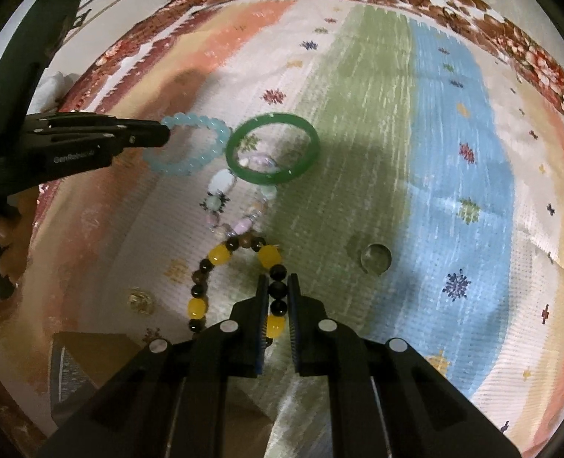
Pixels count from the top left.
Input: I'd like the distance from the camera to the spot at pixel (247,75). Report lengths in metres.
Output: About 0.209 m.
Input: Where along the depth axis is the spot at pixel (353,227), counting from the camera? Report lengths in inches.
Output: About 5.7 in.
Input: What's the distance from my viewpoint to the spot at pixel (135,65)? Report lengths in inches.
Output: About 11.3 in.
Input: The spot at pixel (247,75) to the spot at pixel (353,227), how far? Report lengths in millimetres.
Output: About 200 mm.
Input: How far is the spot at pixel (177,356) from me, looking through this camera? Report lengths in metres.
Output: About 0.067 m.
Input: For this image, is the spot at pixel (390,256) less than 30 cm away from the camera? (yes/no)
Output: Yes.
